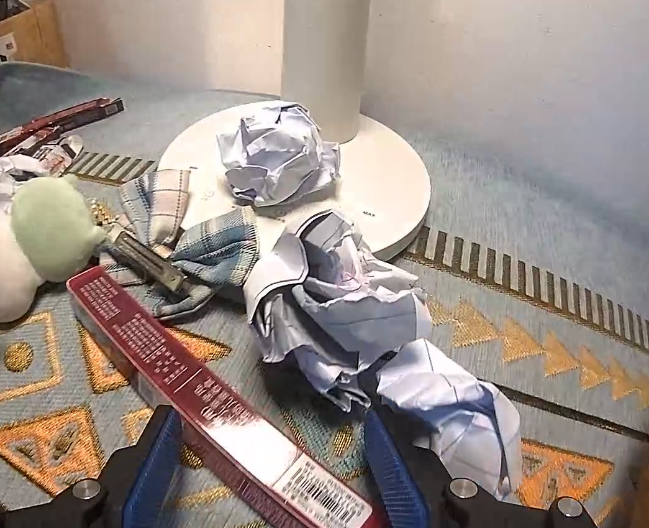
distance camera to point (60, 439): 110 mm
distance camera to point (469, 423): 90 mm
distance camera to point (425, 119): 260 mm
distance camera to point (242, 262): 144 mm
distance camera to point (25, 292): 135 mm
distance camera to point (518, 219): 223 mm
